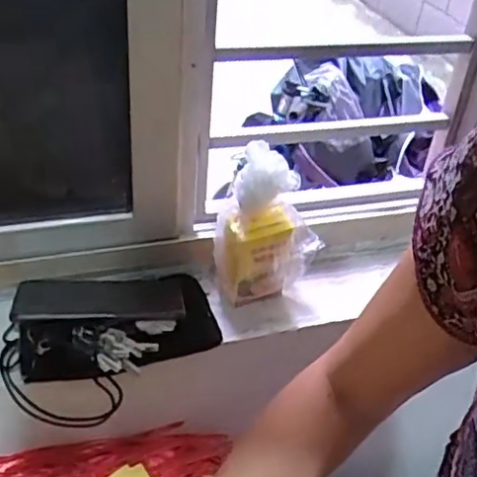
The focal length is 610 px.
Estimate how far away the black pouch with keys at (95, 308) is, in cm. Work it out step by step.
Edge pixels: (17, 332), (216, 320)
Physical size ≈ 21.0 cm
Size in the image = √((216 - 17)² + (332 - 320)²) = 199 px
Distance from the camera = focal length × physical size / size in the image = 610 × 21.0 / 199 = 64.4 cm
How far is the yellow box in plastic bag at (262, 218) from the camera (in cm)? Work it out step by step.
Edge pixels: (260, 141), (260, 299)
Physical size ≈ 17.7 cm
Size in the image = 299 - 141 = 158 px
Distance from the camera = focal length × physical size / size in the image = 610 × 17.7 / 158 = 68.3 cm
